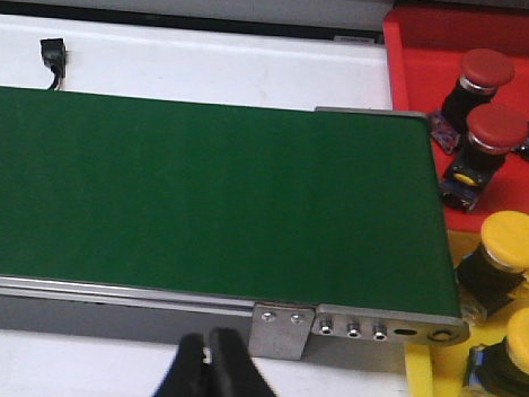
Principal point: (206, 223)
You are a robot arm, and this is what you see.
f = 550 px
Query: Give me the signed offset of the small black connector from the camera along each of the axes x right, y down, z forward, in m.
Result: (-0.138, -0.159, 0.505)
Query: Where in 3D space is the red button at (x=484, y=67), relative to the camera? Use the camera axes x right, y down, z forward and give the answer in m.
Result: (0.198, -0.111, 0.399)
